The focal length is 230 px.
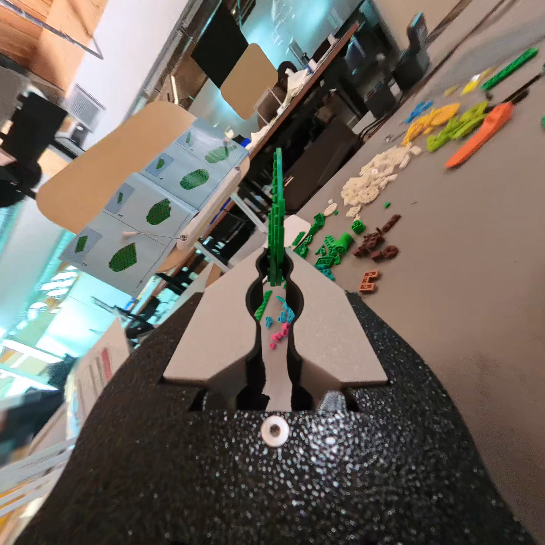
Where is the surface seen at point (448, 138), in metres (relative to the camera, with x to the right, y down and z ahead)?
(0.217, -0.164, 0.281)

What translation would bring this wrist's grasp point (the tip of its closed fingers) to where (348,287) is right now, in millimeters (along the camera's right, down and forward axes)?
(86, 33, 109)

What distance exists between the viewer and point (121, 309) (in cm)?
171.6

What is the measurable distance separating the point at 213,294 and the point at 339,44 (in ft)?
6.119

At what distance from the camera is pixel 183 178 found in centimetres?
43.4

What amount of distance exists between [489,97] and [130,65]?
421.1 centimetres

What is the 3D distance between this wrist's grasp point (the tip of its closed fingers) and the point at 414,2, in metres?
4.758

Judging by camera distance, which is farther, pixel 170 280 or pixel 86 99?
pixel 86 99

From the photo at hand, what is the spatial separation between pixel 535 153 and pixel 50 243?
5.409 meters

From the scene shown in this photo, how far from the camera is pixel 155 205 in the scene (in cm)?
39.2

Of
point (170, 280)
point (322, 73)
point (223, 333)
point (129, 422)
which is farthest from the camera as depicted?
point (170, 280)

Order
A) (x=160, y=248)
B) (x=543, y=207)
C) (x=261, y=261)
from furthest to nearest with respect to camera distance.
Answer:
(x=160, y=248), (x=543, y=207), (x=261, y=261)

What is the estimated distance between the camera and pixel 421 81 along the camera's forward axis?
460 millimetres

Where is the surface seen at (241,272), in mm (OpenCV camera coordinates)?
(-15, 0, 108)

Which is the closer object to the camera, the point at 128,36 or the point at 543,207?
the point at 543,207

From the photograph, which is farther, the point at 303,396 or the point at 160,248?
the point at 160,248

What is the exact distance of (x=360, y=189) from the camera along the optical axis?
0.364 m

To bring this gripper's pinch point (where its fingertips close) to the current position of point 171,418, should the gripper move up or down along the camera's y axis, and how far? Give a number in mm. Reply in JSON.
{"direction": "down", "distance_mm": 50}

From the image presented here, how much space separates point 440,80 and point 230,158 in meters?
0.436

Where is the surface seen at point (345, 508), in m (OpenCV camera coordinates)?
(0.013, 0.041, 0.040)

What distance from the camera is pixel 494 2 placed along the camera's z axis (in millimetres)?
424

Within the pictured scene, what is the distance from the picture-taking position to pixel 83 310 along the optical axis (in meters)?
4.545

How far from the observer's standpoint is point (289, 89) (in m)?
1.588

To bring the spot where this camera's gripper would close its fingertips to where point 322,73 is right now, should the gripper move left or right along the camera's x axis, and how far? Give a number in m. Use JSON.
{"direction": "right", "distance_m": 0.319}

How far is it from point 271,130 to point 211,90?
247.5cm

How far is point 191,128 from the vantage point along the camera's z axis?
0.479m

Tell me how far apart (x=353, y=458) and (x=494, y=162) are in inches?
11.39
